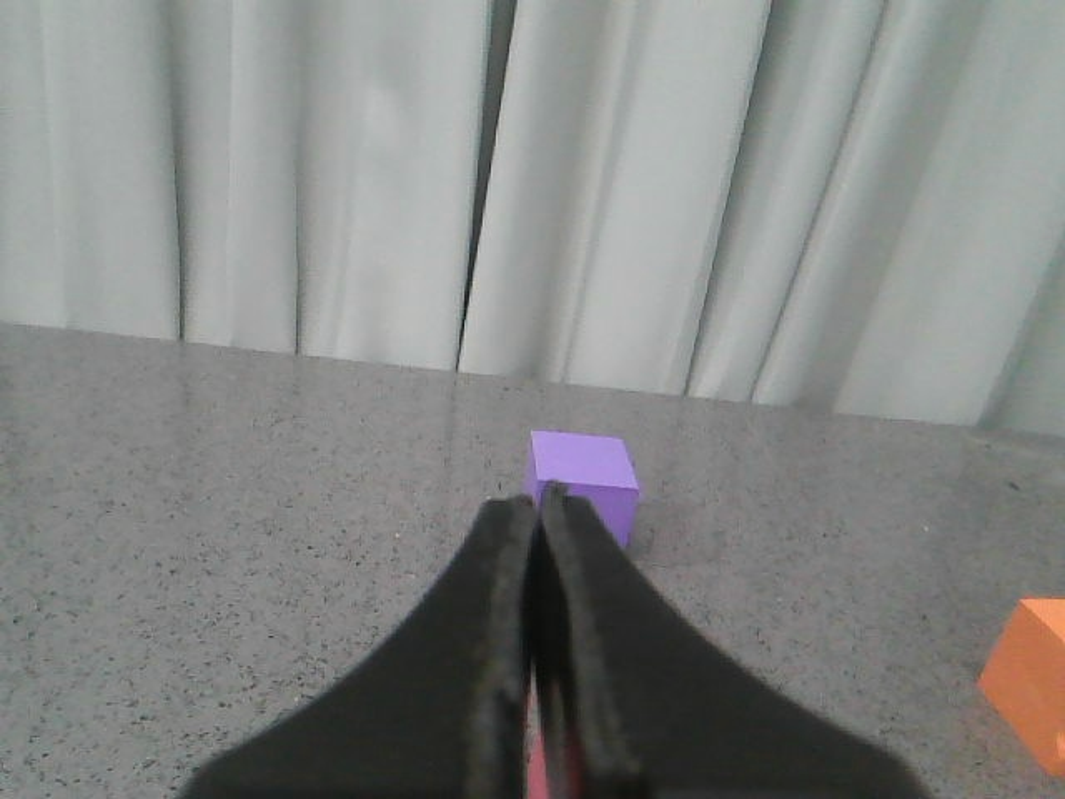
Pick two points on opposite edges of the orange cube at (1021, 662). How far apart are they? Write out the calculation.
Actual span: about 7.0 cm
Edges: (1021, 600), (1021, 739)
Span in the image = 739 - 600 = 139 px
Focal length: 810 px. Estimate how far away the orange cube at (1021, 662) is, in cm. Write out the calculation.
Distance = focal length * actual span / span in the image = 810 * 7.0 / 139 = 40.8 cm
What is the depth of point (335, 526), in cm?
50.6
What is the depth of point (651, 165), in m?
0.67
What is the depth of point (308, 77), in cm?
65.5
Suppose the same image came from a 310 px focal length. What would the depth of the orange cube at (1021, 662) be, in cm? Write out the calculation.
Distance = focal length * actual span / span in the image = 310 * 7.0 / 139 = 15.6 cm
